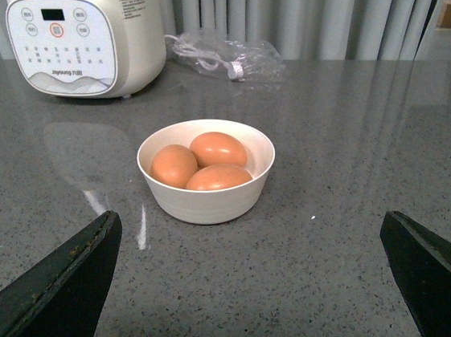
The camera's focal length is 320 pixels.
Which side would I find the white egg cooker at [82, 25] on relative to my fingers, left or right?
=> Left.
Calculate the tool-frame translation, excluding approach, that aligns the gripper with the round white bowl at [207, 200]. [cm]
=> 1.7 centimetres left / 7.9 centimetres down.
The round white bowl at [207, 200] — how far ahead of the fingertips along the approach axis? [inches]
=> 4.2 inches.
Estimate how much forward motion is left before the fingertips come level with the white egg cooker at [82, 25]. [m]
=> 0.357 metres.
